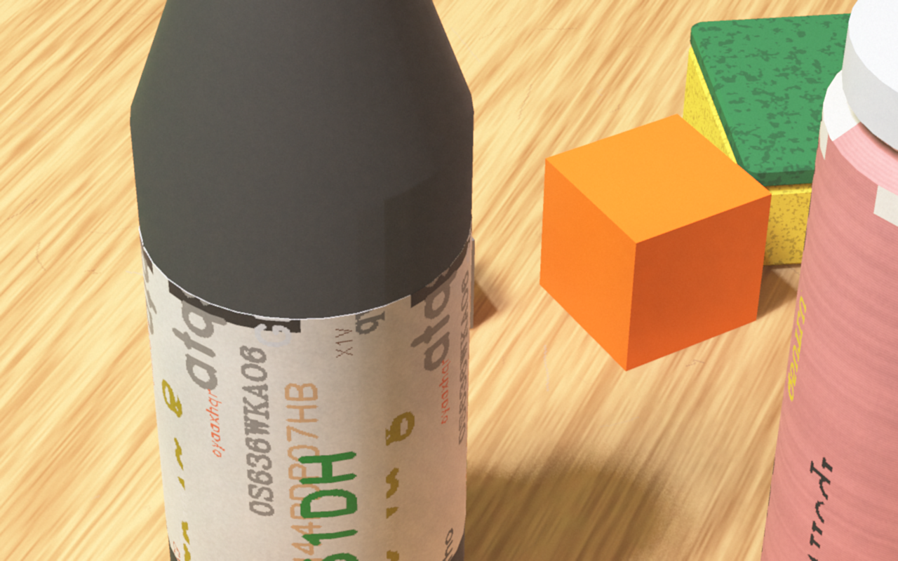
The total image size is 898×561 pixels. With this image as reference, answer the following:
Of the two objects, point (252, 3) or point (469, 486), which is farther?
point (469, 486)

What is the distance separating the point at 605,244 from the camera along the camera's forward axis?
1.764ft

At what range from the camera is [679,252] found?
0.534 m

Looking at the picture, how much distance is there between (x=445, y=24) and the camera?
26.52 inches

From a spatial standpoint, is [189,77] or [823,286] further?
[823,286]

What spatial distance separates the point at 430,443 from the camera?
414 millimetres

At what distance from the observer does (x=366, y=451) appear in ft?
1.326

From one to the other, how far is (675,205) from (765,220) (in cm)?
2.4

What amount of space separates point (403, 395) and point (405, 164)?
0.161ft

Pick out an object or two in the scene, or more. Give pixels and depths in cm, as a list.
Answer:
- block (652, 240): 52.7 cm

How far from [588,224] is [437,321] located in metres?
0.150

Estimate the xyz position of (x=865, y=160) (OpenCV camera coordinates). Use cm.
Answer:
(7.4, -2.1, 39.7)

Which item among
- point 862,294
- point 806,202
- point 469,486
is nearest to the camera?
point 862,294

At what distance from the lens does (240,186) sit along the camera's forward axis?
0.368 m

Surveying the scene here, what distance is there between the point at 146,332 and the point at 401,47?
20.9cm

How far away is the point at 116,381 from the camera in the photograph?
544 mm

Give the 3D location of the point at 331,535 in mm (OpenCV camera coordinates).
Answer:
(-22, 47, 415)

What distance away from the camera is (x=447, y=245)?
0.390 m
